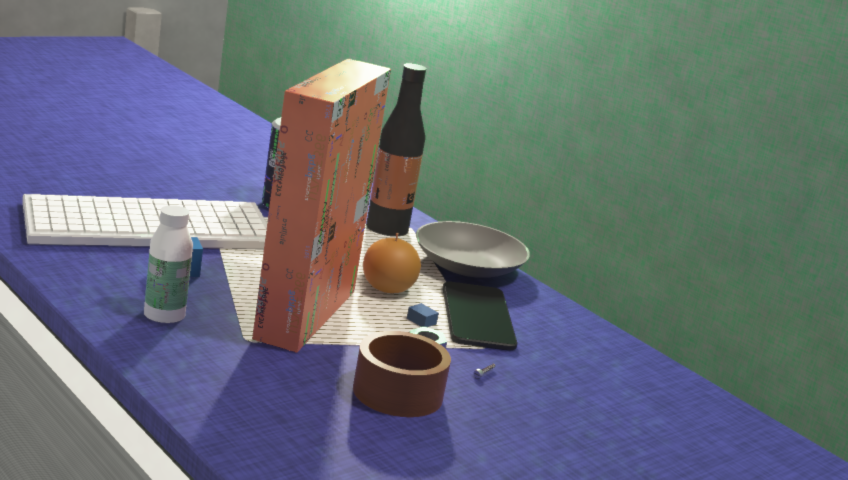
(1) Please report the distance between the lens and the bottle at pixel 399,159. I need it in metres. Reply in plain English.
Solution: Somewhere near 1.59 m.
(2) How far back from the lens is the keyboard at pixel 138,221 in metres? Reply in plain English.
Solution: I'd say 1.48 m.
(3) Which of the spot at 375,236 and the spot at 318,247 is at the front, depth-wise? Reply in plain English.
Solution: Pretty sure it's the spot at 318,247.
